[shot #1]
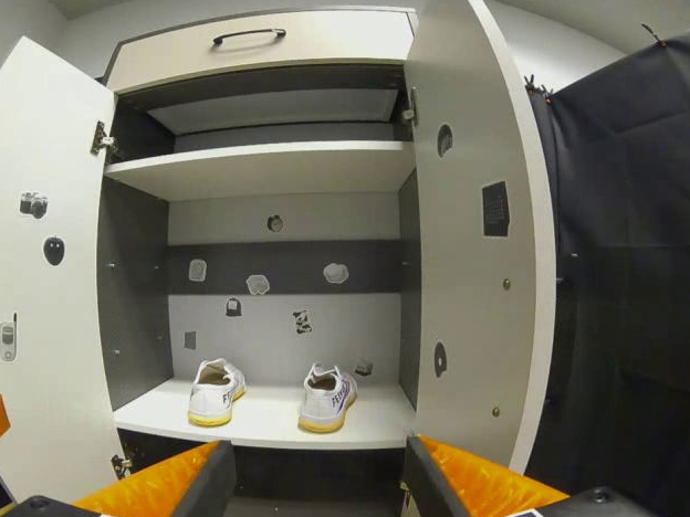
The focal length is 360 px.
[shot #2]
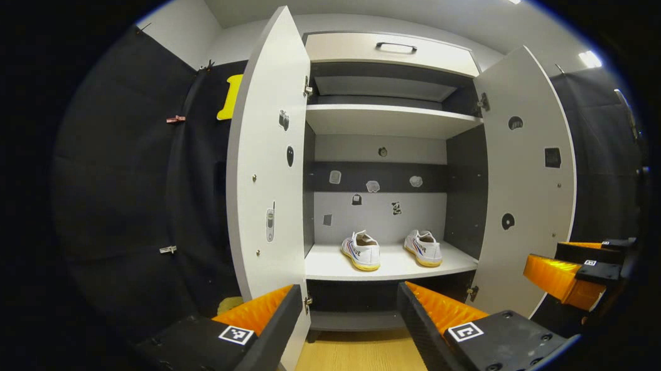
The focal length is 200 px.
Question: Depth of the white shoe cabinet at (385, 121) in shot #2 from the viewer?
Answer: 21.4 inches

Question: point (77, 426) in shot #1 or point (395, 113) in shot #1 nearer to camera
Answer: Point (77, 426) in shot #1

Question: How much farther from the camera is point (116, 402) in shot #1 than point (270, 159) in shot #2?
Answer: 6.5 inches

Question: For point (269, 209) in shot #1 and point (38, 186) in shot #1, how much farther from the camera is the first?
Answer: 17.3 inches

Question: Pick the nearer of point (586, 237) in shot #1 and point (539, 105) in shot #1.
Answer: Point (586, 237) in shot #1

